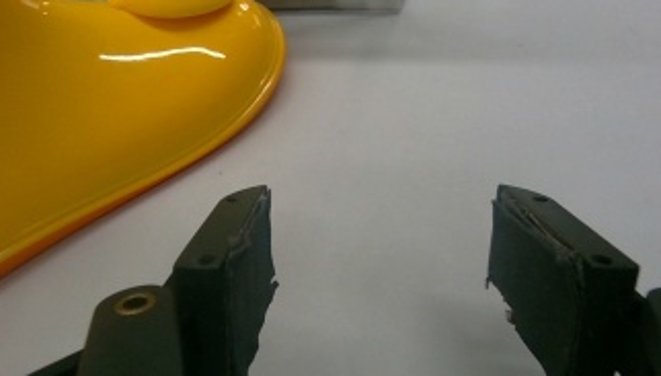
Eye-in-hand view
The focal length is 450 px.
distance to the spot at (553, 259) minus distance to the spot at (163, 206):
-102 millimeters
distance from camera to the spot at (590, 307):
66 millimeters
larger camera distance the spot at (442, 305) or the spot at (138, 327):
the spot at (442, 305)
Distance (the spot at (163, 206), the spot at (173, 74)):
50 millimeters
